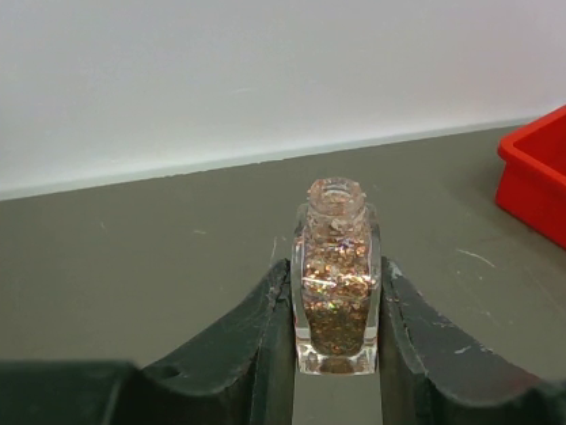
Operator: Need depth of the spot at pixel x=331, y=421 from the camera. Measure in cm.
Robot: 36.6 cm.
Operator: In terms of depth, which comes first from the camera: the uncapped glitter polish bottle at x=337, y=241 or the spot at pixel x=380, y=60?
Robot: The uncapped glitter polish bottle at x=337, y=241.
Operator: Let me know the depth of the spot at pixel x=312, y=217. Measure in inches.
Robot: 4.9 in.
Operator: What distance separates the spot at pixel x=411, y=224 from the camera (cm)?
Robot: 53.6 cm.
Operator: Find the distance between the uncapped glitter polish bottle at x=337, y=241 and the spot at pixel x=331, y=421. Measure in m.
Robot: 0.281 m.
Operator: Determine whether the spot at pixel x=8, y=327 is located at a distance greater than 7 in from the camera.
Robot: Yes.
